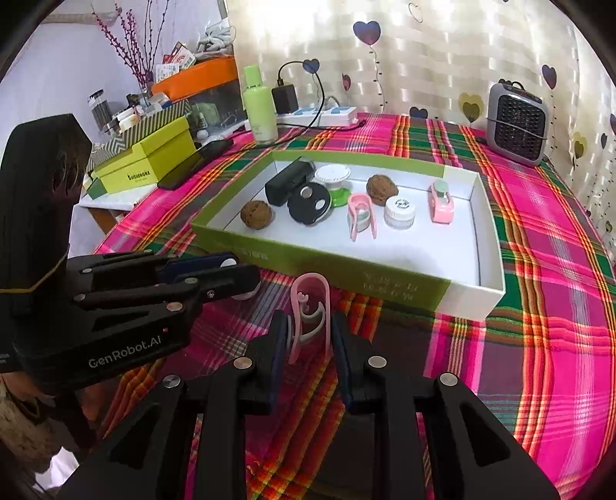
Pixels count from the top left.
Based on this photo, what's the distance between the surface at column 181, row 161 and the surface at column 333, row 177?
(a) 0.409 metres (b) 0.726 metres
(a)
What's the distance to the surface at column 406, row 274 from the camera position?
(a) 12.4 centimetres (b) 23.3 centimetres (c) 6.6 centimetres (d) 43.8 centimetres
(a)
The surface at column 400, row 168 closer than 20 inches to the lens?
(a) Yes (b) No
(a)
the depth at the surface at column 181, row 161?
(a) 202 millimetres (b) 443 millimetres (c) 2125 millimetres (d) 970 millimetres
(b)
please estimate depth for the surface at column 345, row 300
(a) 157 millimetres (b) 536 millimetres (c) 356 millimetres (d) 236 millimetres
(a)
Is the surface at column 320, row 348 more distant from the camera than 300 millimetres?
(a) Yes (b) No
(b)
